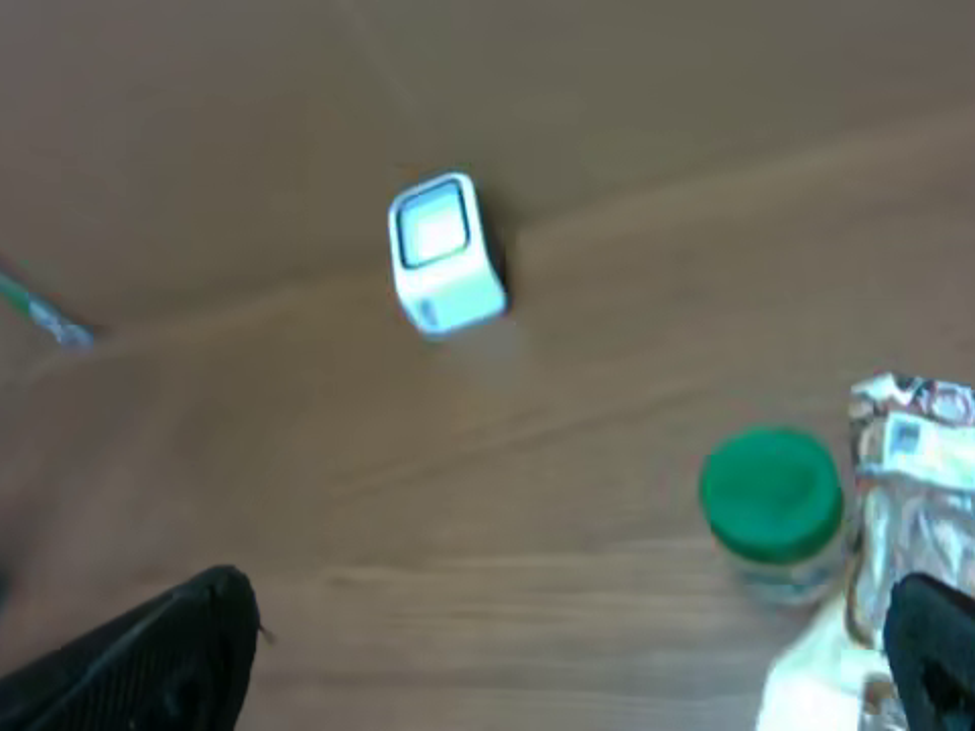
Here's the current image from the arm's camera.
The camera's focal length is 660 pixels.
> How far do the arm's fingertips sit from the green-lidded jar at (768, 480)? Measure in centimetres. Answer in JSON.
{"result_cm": 23.5}
